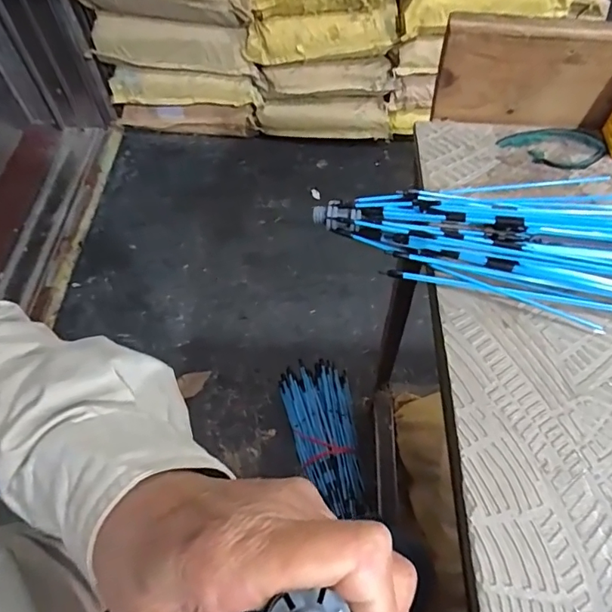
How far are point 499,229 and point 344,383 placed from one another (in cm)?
77.2

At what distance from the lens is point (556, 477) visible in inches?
11.60

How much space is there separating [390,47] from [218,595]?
1418 millimetres

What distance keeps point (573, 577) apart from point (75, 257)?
1.338m

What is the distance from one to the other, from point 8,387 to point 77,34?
1.396 metres

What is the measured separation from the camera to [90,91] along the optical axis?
4.871ft

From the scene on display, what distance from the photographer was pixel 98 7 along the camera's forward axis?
126.8 centimetres

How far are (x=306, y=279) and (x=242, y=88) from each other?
59.9cm

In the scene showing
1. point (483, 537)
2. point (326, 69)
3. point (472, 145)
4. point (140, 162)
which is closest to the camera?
point (483, 537)

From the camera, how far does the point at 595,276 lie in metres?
0.351

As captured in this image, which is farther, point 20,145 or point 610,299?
point 20,145

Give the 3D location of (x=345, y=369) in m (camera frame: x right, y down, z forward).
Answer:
(0.096, 0.147, 1.125)

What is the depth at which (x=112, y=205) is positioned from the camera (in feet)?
4.728

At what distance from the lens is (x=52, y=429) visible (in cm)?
22.7

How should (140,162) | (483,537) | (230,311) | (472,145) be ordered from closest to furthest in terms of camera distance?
(483,537) → (472,145) → (230,311) → (140,162)

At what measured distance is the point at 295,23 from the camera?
4.213 feet

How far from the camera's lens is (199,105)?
1.469 m

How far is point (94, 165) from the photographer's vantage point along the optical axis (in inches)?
57.33

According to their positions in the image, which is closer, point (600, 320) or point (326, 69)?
point (600, 320)

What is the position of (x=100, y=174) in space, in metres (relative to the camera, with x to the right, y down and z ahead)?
(-0.579, -0.377, 1.453)

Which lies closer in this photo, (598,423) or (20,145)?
(598,423)

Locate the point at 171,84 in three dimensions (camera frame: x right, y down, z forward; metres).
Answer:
(-0.371, -0.625, 1.410)

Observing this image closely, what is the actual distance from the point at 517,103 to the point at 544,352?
26.3 centimetres
